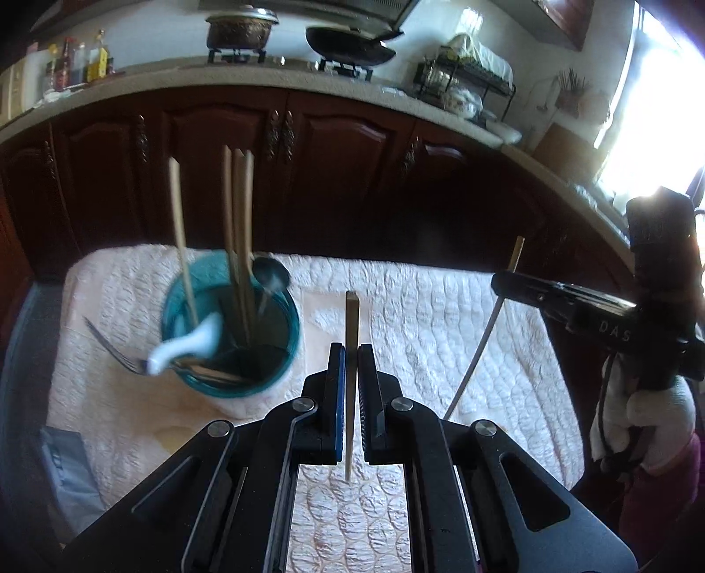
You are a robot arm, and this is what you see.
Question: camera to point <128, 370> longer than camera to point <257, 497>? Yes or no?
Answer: yes

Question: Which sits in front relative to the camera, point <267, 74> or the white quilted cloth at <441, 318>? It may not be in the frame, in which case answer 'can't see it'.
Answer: white quilted cloth at <441, 318>

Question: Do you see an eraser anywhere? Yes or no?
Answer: no

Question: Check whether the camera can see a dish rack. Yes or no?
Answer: yes

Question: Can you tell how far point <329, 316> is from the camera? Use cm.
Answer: 37.3

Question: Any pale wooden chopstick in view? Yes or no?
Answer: yes

